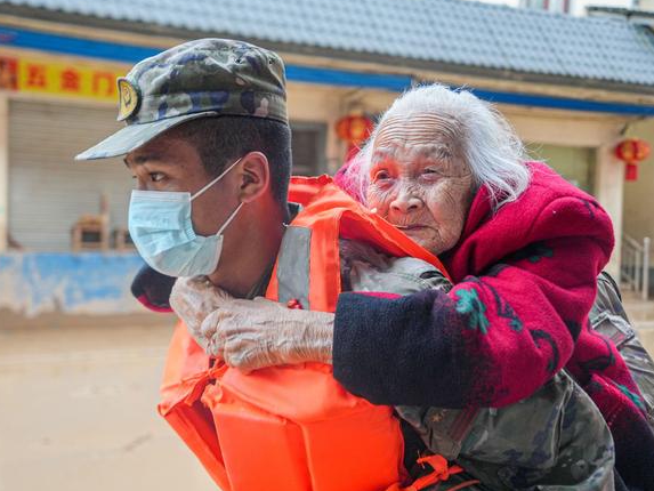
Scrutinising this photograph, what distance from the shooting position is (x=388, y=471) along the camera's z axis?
43.1 inches

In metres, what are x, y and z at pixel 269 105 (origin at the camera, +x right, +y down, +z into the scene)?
(-0.10, -0.26, 1.23)

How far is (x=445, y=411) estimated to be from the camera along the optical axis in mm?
1075

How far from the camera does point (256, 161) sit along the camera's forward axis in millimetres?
1238

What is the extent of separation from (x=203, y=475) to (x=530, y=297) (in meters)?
2.90

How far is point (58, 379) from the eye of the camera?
534 cm

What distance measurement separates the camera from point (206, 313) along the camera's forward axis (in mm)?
1239

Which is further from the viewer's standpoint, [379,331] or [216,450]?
[216,450]

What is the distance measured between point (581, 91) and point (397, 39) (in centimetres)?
278

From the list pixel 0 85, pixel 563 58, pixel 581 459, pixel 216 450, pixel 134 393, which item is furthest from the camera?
pixel 563 58

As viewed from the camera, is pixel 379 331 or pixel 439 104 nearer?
pixel 379 331

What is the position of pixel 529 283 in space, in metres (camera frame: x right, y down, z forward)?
(0.31, 0.06, 1.04)

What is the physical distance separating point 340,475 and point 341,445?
0.06 meters

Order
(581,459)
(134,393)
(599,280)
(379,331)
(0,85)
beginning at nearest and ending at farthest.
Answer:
(379,331), (581,459), (599,280), (134,393), (0,85)

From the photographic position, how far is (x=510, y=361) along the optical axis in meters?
0.94

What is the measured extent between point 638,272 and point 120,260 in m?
5.99

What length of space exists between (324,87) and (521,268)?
7.38 m

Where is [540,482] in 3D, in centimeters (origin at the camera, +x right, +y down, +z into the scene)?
(36, 40, 113)

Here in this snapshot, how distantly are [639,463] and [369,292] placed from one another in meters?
0.67

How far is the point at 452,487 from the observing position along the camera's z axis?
1.13m

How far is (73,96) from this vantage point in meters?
7.32

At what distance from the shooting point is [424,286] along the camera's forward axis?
1080mm

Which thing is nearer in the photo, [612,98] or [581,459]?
[581,459]
